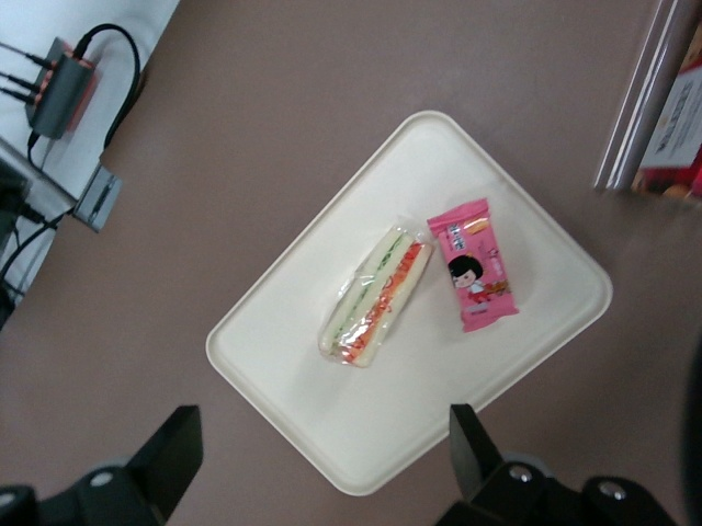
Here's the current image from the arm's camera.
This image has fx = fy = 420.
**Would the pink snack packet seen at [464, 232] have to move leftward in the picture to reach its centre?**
Yes

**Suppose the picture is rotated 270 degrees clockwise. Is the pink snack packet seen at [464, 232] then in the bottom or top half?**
Top

